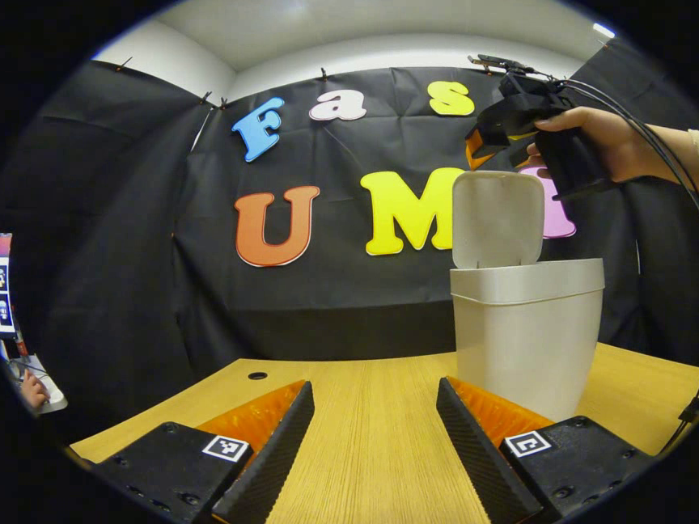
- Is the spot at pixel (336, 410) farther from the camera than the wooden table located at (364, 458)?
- yes
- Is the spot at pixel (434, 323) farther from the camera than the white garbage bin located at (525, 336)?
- yes
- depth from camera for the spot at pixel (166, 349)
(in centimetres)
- around 61.6 centimetres
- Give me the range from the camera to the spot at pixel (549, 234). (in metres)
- around 0.612 metres
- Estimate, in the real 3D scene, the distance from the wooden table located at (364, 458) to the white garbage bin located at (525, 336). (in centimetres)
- around 26.9 centimetres
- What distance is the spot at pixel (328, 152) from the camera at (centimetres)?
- around 76.5 centimetres
